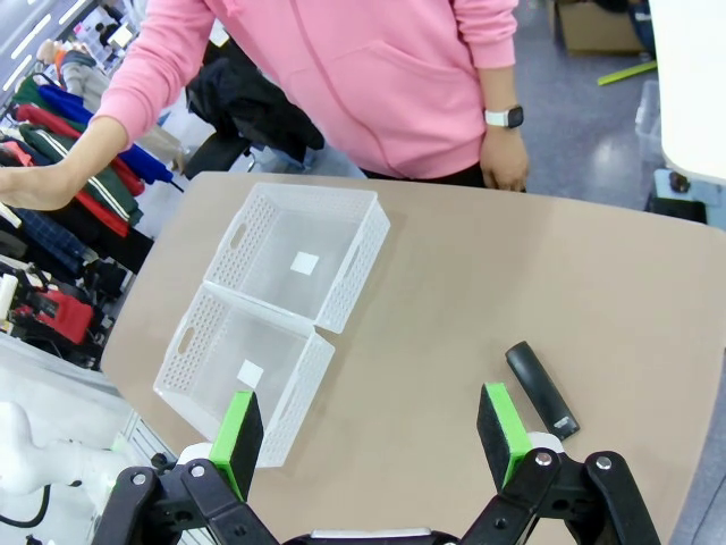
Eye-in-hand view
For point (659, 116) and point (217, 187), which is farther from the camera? point (659, 116)
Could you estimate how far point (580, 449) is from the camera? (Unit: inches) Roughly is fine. 15
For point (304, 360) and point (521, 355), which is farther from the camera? point (304, 360)
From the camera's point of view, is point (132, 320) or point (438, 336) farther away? point (132, 320)
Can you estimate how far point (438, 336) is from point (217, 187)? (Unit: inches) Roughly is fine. 28
